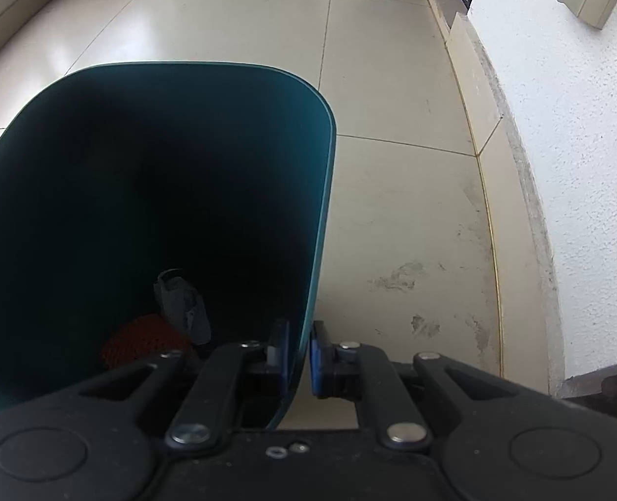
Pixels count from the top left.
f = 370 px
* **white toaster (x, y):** white toaster not visible
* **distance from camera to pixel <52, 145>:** 8 in
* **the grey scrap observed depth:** 14 in
